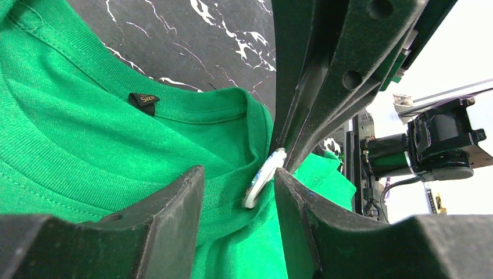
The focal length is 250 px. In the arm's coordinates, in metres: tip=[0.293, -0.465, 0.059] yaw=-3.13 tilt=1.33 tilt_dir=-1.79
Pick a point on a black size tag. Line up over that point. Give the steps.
Black size tag: at (142, 101)
Where the gripper would land: (224, 174)
Offset right in the image ≈ -0.051 m
Offset up in the image ≈ 0.041 m
Image right, in the arm's axes = (cos(yaw), sin(yaw)) = (cos(-3.13), sin(-3.13)) = (-1.000, -0.012)
Image up, in the arm's axes = (-sin(yaw), cos(yaw)) = (0.012, -1.000)
Move = offset right · image right + offset up · image up = -0.051 · (-1.000, -0.012) + 0.041 · (0.012, -1.000) = (0.051, -0.040) m
New position = tip + move = (0.293, -0.465) + (0.051, -0.040) = (0.344, -0.505) m
Distance to move = √(0.051² + (-0.040)²) = 0.065 m
Lined up already (within 0.02 m)? 0.065 ≥ 0.02, so no
